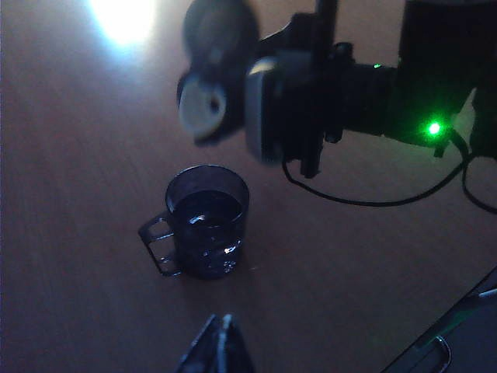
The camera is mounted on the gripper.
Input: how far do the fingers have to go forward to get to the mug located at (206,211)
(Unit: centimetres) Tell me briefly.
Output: Approx. 14.6 cm.
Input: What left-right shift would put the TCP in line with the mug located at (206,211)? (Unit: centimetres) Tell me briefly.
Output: Roughly 3.6 cm to the left for the mug located at (206,211).
